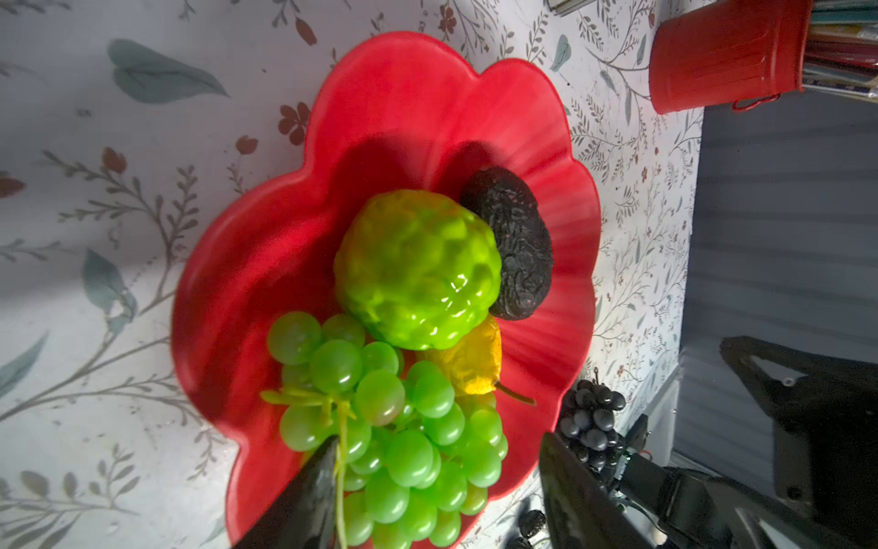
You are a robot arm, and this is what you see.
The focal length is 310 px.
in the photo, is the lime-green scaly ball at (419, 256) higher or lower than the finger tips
Higher.
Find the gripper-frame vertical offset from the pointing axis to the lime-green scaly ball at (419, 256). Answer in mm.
42 mm up.
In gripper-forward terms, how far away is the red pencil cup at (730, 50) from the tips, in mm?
Around 285 mm.
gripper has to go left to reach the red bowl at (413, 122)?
Yep.
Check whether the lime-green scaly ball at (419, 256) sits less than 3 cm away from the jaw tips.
Nope.
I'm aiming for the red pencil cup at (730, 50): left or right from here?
Right.
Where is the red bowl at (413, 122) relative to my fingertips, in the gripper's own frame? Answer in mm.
10 mm left, then 82 mm up, then 97 mm forward.
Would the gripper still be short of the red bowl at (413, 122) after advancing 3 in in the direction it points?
Yep.
